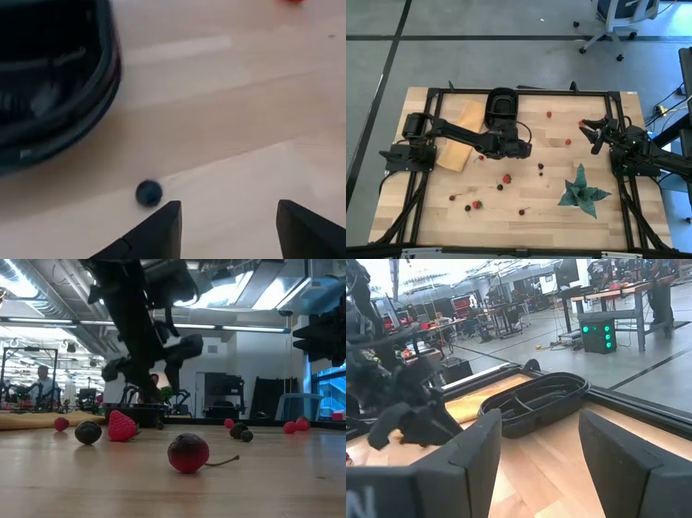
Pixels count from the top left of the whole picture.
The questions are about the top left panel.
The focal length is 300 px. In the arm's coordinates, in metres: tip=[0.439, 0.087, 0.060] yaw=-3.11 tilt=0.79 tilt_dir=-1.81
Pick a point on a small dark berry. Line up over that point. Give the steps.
Small dark berry: pixel (148, 192)
Where the gripper would land: (184, 239)
Offset right in the image ≈ -0.022 m
Offset up in the image ≈ 0.025 m
Image right, in the arm's axes = (cos(yaw), sin(yaw)) = (cos(-3.11), sin(-3.11)) = (-1.000, -0.032)
Image up, in the arm's axes = (-sin(yaw), cos(yaw)) = (0.032, -1.000)
Move = offset right × image right + offset up × image up = -0.022 × (-1.000, -0.032) + 0.025 × (0.032, -1.000) = (0.023, -0.024) m
Target = tip + move = (0.439, 0.087) + (0.023, -0.024) = (0.462, 0.063) m
Distance to move = √(0.023² + (-0.024)²) = 0.033 m
Lined up before moving (within 0.02 m)? 0.033 ≥ 0.02, so no
